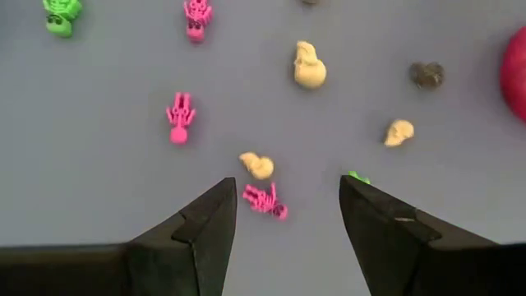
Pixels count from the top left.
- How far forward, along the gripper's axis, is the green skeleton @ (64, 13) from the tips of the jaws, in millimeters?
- 94 mm forward.
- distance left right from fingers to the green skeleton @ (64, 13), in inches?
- It's 5.4 in to the left.
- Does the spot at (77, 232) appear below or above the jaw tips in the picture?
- In the picture, the spot at (77, 232) is below the jaw tips.
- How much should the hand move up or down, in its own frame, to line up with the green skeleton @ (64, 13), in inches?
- Move the gripper 3.0 in up.
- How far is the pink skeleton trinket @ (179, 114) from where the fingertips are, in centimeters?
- Estimated at 10.4 cm.
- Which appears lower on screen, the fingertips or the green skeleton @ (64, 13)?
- The fingertips are lower in the picture.
